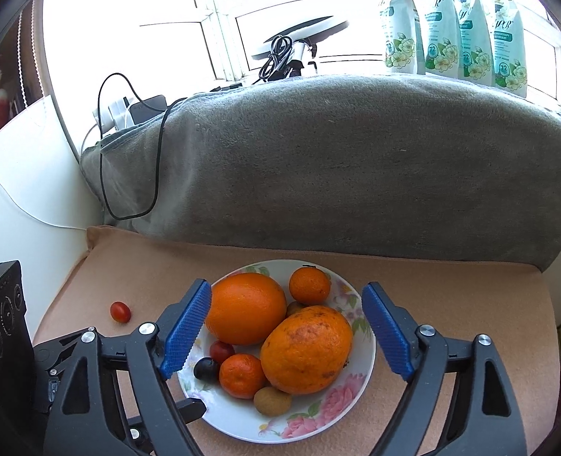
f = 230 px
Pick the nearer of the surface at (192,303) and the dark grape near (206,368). That would be the surface at (192,303).
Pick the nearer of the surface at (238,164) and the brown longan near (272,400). That would be the brown longan near (272,400).
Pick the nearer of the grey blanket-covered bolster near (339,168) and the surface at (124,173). That would be the grey blanket-covered bolster near (339,168).
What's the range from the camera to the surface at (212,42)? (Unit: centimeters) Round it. Roughly 68 centimeters from the viewpoint.
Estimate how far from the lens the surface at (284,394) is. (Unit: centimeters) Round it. 13 centimeters, roughly.
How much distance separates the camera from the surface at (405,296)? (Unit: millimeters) Roughly 189 millimeters.
